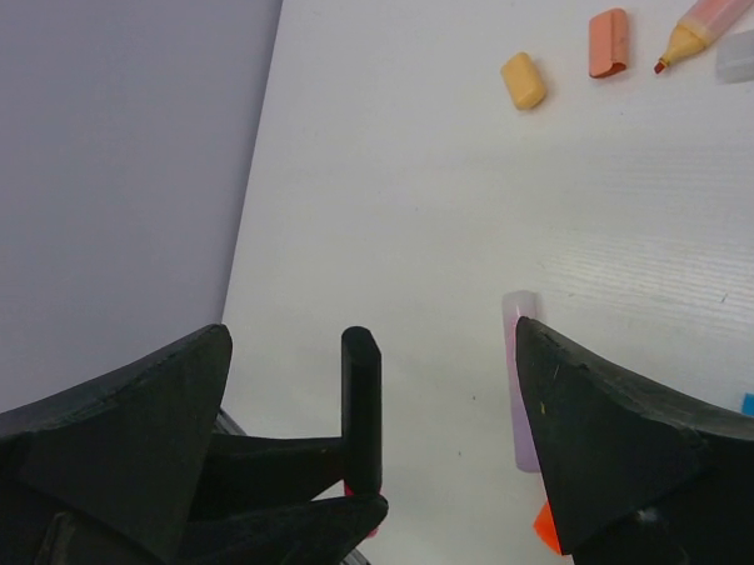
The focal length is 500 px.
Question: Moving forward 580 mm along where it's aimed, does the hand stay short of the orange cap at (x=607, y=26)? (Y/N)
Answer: N

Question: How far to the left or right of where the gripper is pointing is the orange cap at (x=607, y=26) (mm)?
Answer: 144 right

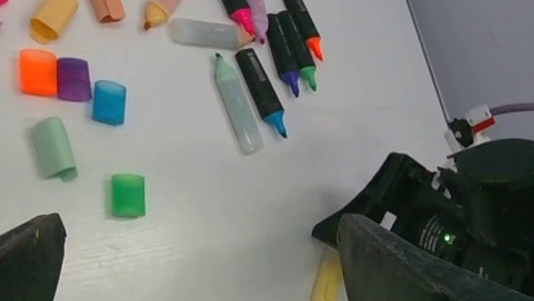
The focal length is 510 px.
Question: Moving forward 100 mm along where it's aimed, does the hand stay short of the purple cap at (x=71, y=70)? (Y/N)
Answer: Y

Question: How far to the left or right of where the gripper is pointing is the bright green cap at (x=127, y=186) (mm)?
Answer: 64 left

